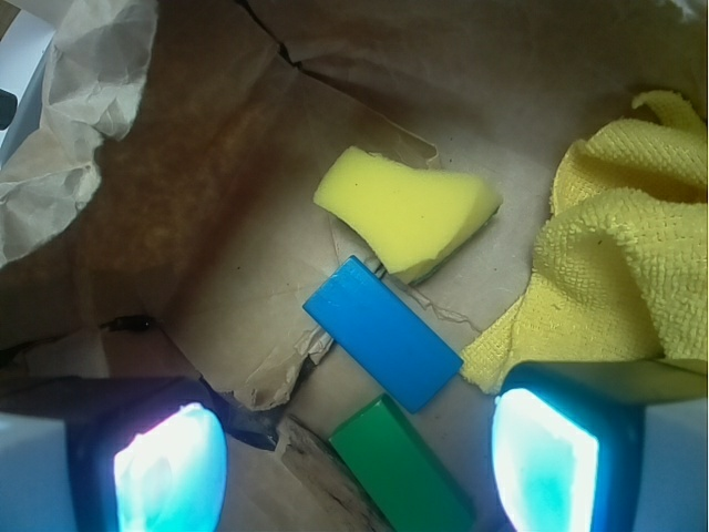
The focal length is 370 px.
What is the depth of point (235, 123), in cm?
17.4
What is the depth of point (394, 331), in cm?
14.2
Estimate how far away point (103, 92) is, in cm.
8.3
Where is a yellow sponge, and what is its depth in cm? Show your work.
Position in the image: (404, 212)
Edge pixels: (352, 146), (459, 247)
Size in the image = √((459 − 352)² + (247 − 146)²) = 147 px
Real size ≈ 5.4 cm
Depth = focal length × real size ÷ size in the image = 370 × 5.4 ÷ 147 = 13.6 cm
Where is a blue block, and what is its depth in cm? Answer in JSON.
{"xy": [382, 334], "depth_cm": 14.2}
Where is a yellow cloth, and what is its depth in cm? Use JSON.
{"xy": [632, 267], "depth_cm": 10.0}
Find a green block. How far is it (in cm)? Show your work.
Position in the image: (401, 467)
Edge pixels: (373, 502), (434, 454)
Size in the image = √((434 − 373)² + (502 − 454)²) = 78 px
Real size ≈ 3.2 cm
Depth = focal length × real size ÷ size in the image = 370 × 3.2 ÷ 78 = 15.2 cm
